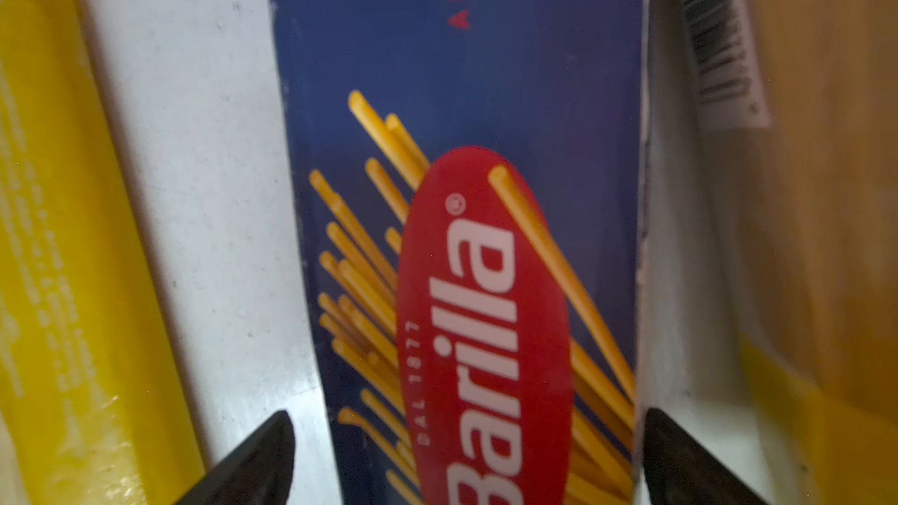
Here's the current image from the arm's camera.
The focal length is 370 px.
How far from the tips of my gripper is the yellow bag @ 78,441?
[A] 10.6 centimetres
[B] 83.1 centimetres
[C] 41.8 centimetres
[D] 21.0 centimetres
[A]
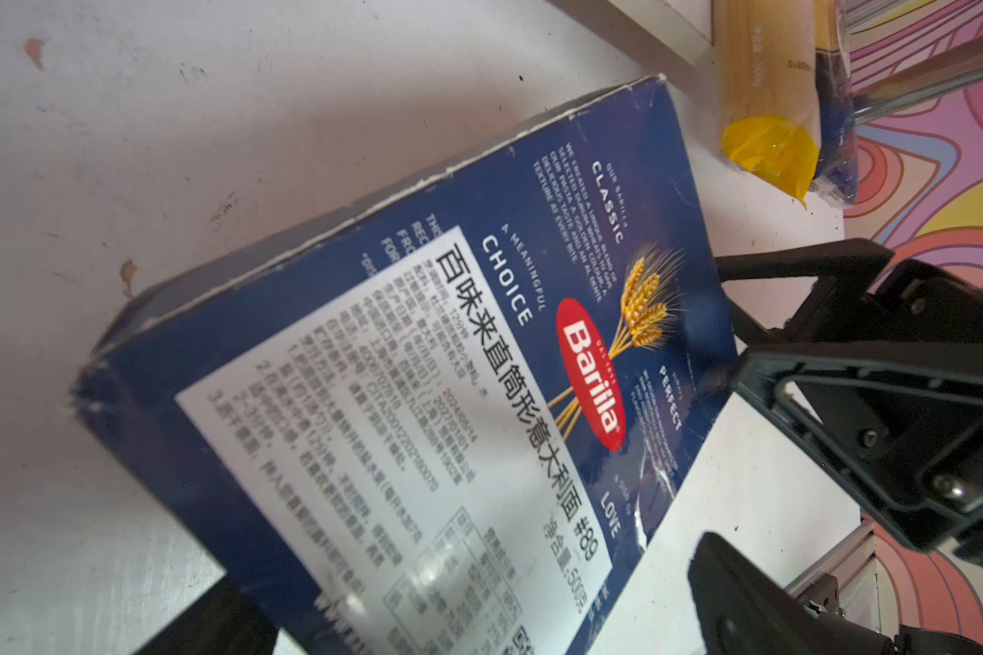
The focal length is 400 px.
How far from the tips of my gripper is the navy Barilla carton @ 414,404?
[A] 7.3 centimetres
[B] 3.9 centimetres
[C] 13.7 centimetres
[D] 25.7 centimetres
[B]
